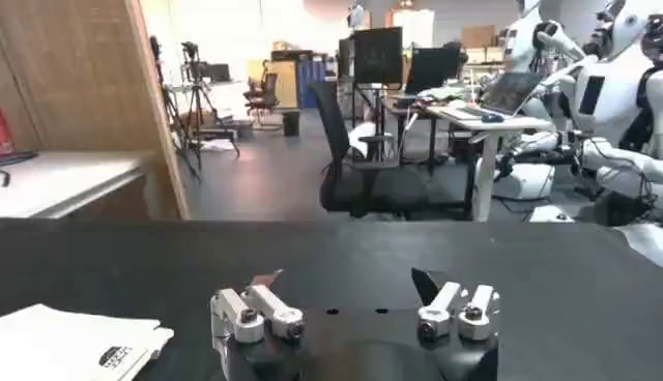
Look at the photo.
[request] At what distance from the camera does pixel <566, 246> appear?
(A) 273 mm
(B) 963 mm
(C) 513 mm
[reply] C
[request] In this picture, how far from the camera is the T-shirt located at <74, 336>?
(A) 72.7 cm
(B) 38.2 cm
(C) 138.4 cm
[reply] B
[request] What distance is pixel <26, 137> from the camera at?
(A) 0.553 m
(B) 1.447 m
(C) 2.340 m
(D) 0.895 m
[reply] B
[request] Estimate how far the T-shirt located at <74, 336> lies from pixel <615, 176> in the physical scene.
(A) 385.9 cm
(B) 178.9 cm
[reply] B
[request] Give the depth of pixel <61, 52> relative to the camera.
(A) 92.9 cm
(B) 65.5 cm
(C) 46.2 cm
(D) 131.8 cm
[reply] D
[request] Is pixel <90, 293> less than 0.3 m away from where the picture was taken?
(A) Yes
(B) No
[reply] B
